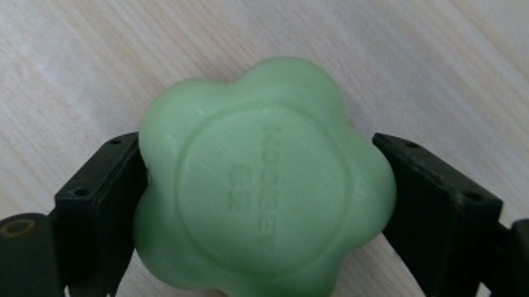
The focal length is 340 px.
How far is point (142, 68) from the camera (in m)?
0.113
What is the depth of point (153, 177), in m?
0.076
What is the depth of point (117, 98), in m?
0.113
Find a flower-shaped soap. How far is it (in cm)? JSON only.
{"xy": [267, 199], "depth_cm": 7.0}
